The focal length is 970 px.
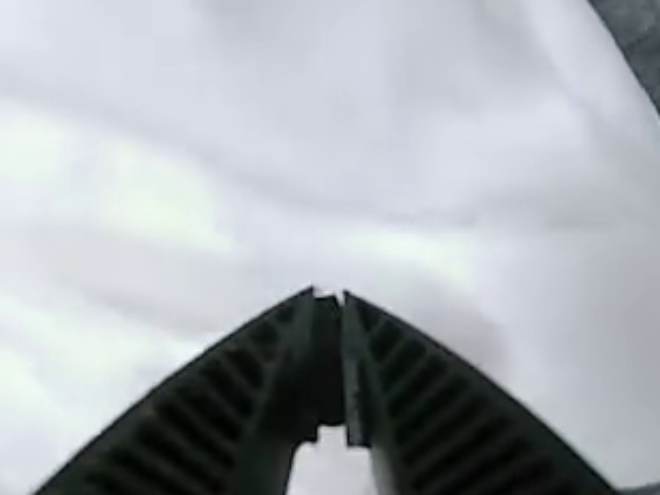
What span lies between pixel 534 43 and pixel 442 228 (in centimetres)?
3.7

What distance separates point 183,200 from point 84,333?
38mm

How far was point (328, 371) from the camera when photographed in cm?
12.9

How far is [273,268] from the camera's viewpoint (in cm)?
18.3

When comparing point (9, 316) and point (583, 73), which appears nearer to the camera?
point (583, 73)

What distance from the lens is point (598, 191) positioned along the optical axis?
0.571 ft

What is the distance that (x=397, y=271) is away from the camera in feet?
0.598

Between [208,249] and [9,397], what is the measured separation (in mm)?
56

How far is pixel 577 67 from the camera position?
0.165 m

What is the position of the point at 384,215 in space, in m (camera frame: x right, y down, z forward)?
(0.010, -0.006, 0.177)

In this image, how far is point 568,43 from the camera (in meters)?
0.164

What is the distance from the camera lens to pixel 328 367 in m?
0.129

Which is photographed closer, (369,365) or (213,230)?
(369,365)

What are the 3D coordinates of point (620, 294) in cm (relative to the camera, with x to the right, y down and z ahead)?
(5.4, 0.9, 18.1)

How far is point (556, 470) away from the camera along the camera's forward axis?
0.322 feet

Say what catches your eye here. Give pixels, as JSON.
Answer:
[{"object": "white shirt", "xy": [228, 80]}]

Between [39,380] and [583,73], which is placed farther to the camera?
[39,380]
